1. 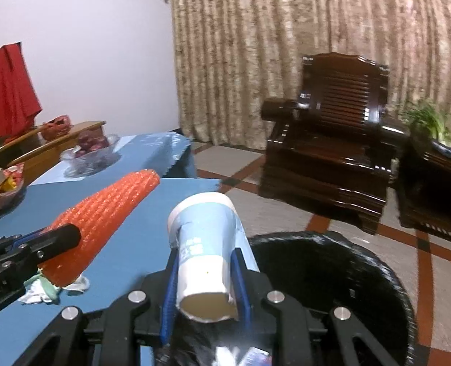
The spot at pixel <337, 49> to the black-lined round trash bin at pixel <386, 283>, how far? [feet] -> roughly 5.9 ft
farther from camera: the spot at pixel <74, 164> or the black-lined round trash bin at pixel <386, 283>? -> The spot at pixel <74, 164> lies farther out.
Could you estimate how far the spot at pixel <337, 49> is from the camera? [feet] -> About 4.5 ft.
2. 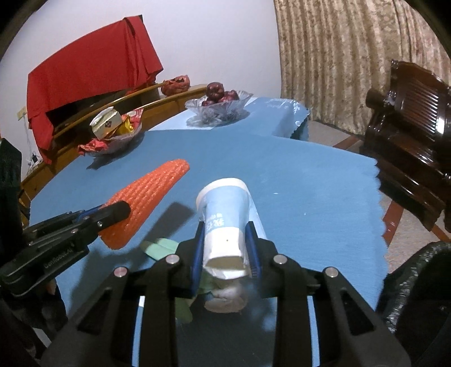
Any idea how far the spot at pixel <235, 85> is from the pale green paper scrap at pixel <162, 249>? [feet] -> Close to 6.7 ft.
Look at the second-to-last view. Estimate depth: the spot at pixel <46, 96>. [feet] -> It's roughly 4.2 ft from the lens.
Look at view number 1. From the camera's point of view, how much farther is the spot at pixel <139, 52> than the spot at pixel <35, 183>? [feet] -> About 4.0 ft.
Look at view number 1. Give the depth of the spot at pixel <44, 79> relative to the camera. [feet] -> Approximately 4.0 ft.
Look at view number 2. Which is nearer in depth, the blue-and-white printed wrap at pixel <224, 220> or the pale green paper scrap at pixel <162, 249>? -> The blue-and-white printed wrap is nearer the lens.
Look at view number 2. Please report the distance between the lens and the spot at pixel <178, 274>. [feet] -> Around 0.2 ft.
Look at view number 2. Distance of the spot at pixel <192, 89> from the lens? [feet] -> Looks like 4.1 ft.
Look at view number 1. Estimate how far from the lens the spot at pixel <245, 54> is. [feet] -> Depth: 6.3 ft.
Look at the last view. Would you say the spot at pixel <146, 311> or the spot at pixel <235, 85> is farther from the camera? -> The spot at pixel <235, 85> is further away.
